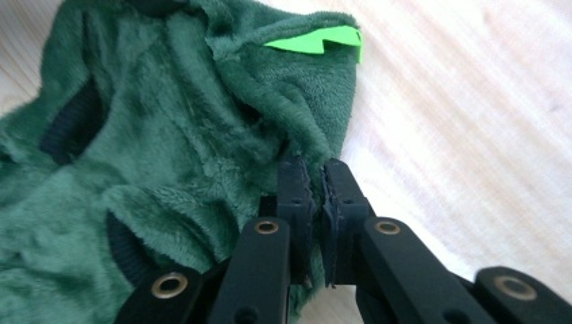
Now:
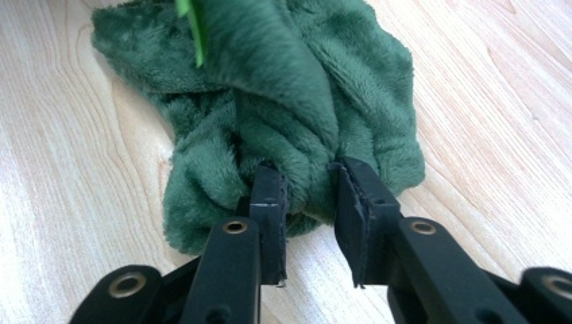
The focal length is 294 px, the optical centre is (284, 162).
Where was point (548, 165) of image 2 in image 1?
[568, 163]
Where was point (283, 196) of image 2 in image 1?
on the gripper
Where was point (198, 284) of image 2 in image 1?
on the gripper
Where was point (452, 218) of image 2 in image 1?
hidden
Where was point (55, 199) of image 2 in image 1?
out of view
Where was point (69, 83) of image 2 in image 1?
out of view
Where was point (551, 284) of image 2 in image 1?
on the gripper
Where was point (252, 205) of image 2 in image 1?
on the gripper
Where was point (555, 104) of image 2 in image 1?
out of view
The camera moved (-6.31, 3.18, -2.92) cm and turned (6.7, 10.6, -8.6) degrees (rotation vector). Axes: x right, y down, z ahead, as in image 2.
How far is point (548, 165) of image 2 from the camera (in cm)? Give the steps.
Same point in image 1: (568, 163)
Lens distortion: small
With the camera's turn undone = (568, 163) rotated by (-6.7, -10.6, 8.6) degrees = (476, 229)
Shift in x = 476 - 548 = -72 px
Pixels from centre = 476 - 284 = 192 px
Depth = (focal length · move right - pixels from centre · move ahead) / shift = (294 · (-6.31) - 192 · (-2.92)) / (-72) = (-1855.14 - (-560.64)) / (-72) = -1294.5 / (-72) = 18.0 cm
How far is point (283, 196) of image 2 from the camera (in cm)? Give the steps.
Same point in image 1: it moves with the camera, so can't triangulate
Depth by eye ≈ 8.4 cm
